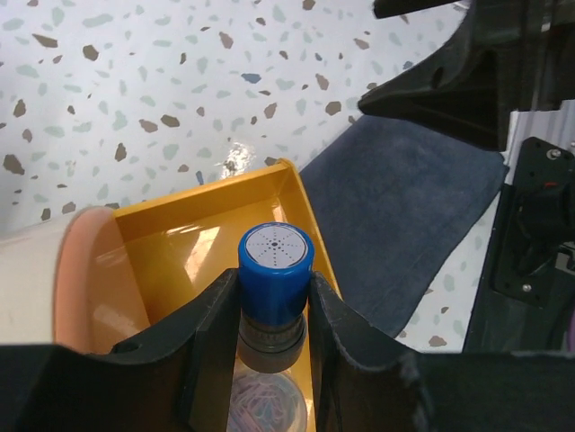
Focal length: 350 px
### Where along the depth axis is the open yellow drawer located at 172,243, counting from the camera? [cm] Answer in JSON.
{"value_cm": 25.5}

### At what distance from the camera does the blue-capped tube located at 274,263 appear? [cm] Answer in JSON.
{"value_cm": 11.8}

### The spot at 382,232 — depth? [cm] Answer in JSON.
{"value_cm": 38.1}

